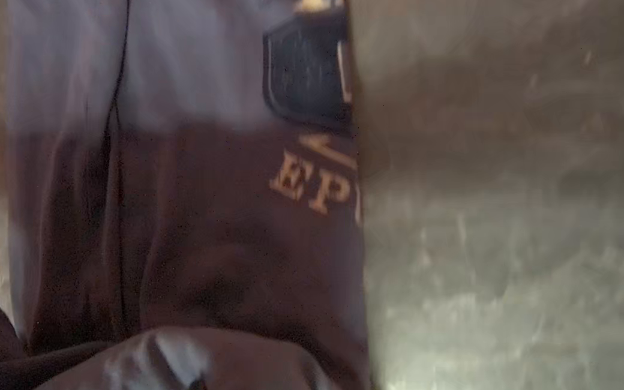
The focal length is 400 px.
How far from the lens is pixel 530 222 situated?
19.3 centimetres

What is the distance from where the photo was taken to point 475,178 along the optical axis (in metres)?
0.196

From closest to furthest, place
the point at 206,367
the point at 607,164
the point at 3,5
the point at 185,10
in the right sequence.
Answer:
the point at 206,367
the point at 607,164
the point at 185,10
the point at 3,5

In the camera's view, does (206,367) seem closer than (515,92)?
Yes

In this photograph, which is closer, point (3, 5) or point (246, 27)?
point (246, 27)

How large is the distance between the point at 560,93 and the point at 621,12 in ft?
0.107

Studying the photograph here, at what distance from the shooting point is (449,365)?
200 millimetres

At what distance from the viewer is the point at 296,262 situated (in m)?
0.198

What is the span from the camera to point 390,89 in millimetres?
200

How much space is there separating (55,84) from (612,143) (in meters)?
0.283

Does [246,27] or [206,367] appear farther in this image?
[246,27]

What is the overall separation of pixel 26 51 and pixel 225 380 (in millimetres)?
259

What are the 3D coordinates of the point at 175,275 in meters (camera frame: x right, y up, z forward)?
(-0.073, -0.040, 0.206)

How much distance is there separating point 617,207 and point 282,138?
130 millimetres

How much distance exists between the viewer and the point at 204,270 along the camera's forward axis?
0.203 m

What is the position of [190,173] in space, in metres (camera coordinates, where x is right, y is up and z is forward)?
(-0.066, 0.011, 0.207)

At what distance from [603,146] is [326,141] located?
0.337ft

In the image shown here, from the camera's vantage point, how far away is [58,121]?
0.745 feet

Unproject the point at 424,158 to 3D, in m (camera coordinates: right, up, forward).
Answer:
(0.047, 0.016, 0.199)

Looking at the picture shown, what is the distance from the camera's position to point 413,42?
0.198 metres

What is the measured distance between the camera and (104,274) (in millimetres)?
216

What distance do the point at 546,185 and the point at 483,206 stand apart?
0.023 metres

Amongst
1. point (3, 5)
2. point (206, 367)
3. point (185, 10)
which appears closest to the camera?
point (206, 367)
